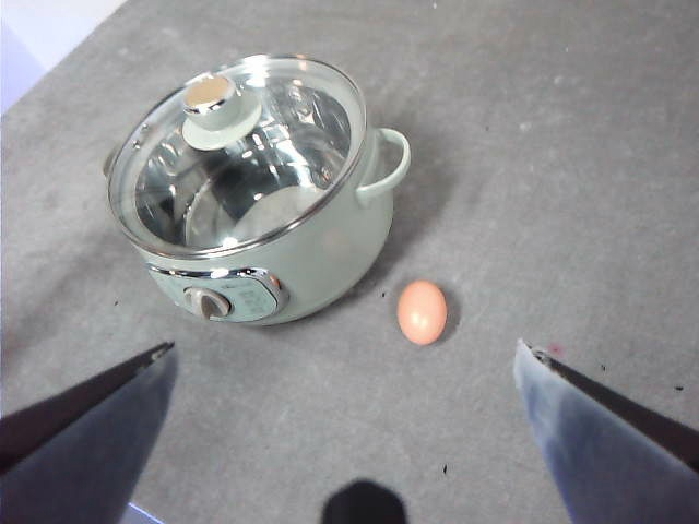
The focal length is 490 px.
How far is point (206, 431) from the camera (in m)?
0.438
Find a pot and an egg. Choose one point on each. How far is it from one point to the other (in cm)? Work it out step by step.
Pot: pixel (329, 251), depth ≈ 40.7 cm
Egg: pixel (423, 312), depth ≈ 41.4 cm
Difference across the image ≈ 9.4 cm
Depth difference = 41.4 − 40.7 = 0.7 cm
Total distance = √(difference across the image² + depth difference²) = √(9.4² + 0.7²) = 9.4 cm
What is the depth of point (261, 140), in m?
0.499
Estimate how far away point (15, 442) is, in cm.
7.7
